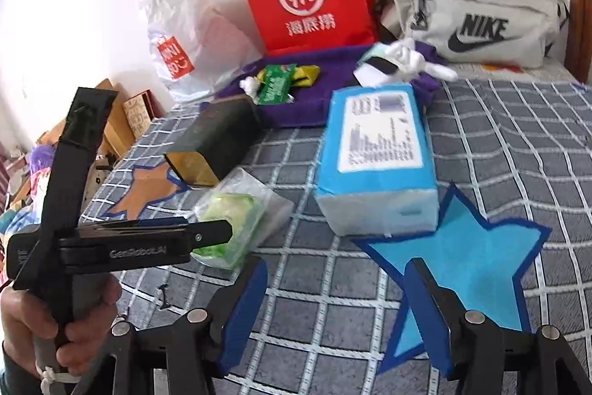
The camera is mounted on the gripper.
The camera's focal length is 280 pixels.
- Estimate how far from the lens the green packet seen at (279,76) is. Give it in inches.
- 17 inches.
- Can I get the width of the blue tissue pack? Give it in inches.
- My estimate is 3 inches.
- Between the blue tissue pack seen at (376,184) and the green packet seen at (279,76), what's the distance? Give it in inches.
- Roughly 13 inches.
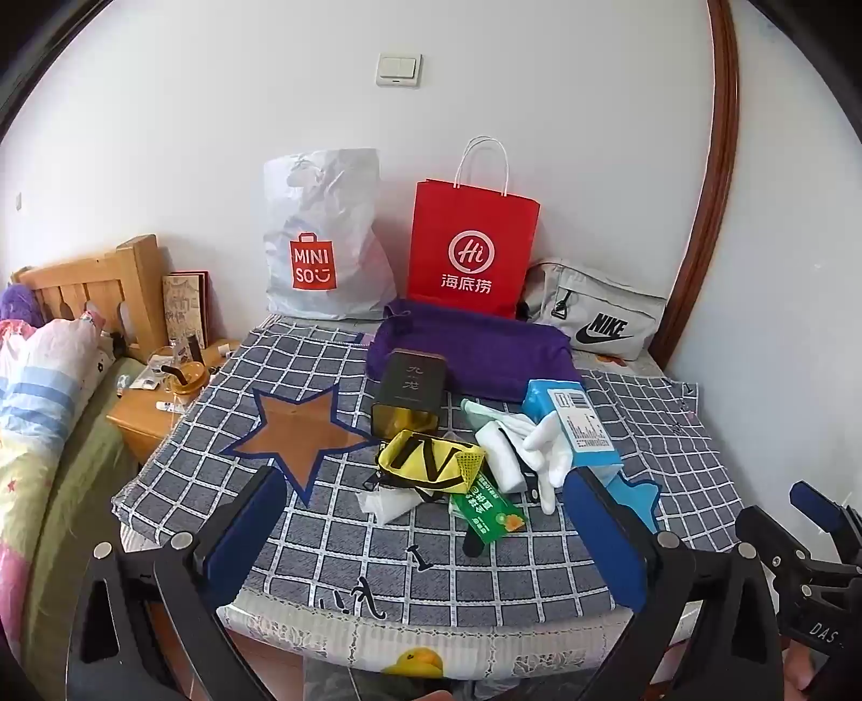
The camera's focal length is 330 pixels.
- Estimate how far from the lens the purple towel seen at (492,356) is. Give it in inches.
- 23 inches.
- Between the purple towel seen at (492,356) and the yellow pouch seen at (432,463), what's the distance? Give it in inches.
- Roughly 12 inches.
